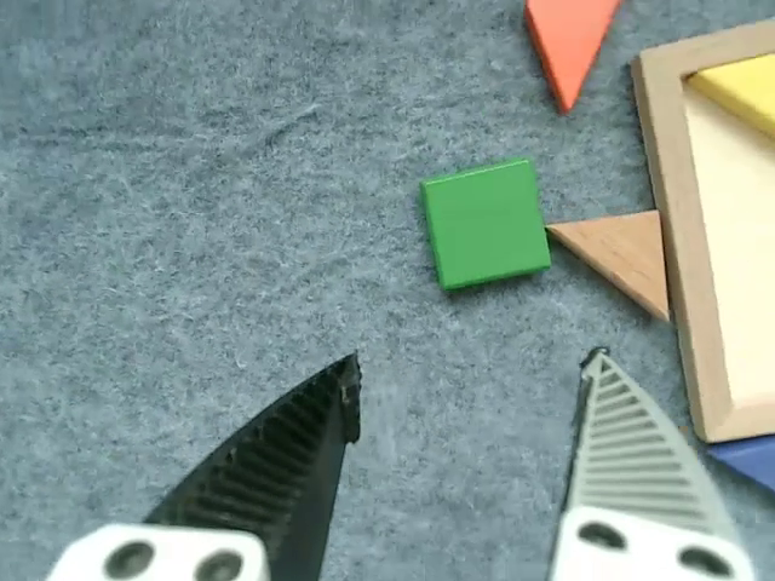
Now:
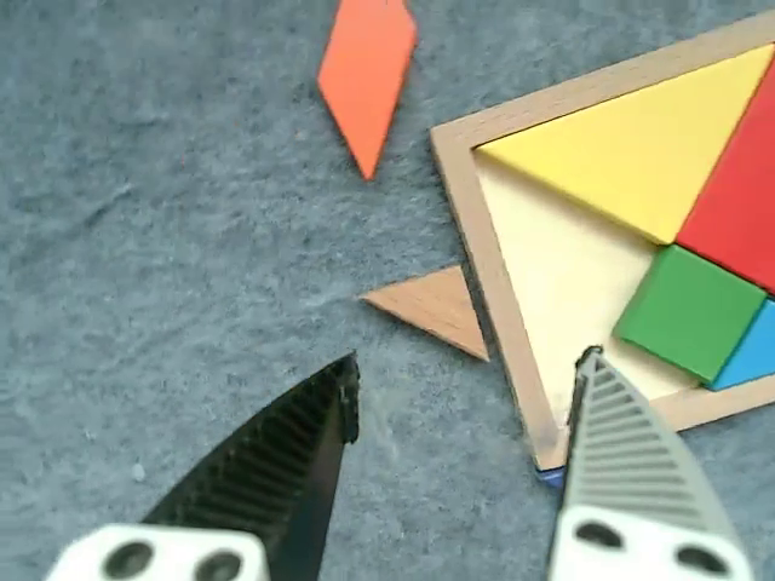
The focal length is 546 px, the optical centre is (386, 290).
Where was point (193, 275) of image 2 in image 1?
[366, 203]
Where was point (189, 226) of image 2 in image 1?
[369, 152]
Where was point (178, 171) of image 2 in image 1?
[366, 94]
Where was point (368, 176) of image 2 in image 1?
[567, 109]
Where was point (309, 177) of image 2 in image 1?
[499, 108]
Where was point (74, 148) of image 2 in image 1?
[266, 63]
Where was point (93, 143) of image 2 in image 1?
[286, 60]
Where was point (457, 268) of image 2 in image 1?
[656, 211]
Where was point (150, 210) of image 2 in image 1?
[332, 132]
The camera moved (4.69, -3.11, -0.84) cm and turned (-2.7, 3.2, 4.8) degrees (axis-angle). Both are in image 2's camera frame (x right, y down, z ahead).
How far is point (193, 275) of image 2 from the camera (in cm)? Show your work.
Same point in image 1: (366, 203)
Lens distortion: small
With the camera's turn undone = (366, 203) rotated by (2.7, -3.2, -4.8) degrees = (327, 179)
Shift in x = 327 - 193 = 134 px
Pixels from centre = 327 - 386 = -59 px
Depth = (focal length * move right - pixels from centre * move ahead) / shift = (546 * 4.69 - (-59) * (-0.84)) / 134 = (2560.74 - 49.56) / 134 = 2511.18 / 134 = 18.7 cm
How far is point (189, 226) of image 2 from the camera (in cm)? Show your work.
Same point in image 1: (369, 152)
Lens distortion: small
With the camera's turn undone = (369, 152) rotated by (2.7, -3.2, -4.8) degrees = (325, 127)
Shift in x = 325 - 189 = 136 px
Pixels from centre = 325 - 386 = -61 px
Depth = (focal length * move right - pixels from centre * move ahead) / shift = (546 * 4.69 - (-61) * (-0.84)) / 136 = (2560.74 - 51.24) / 136 = 2509.5 / 136 = 18.5 cm
